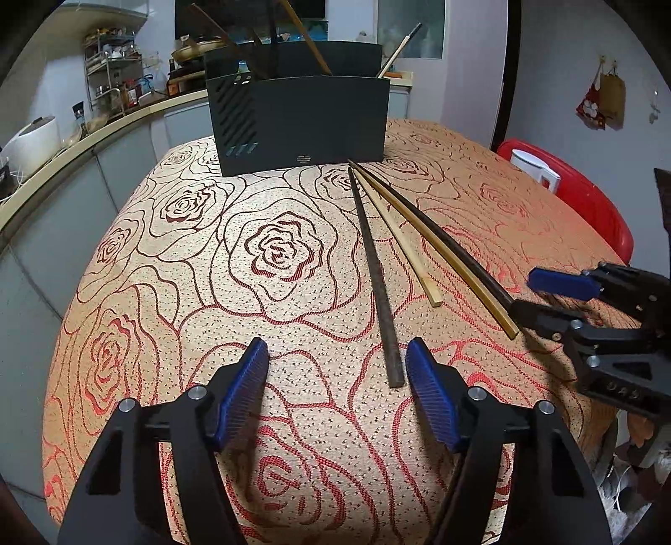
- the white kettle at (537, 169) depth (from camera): 0.534 meters
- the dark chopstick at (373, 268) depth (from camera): 0.168 meters
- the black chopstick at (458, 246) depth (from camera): 0.183 meters
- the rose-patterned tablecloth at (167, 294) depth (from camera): 0.150 meters
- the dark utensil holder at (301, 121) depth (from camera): 0.254 meters
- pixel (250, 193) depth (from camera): 0.246 meters
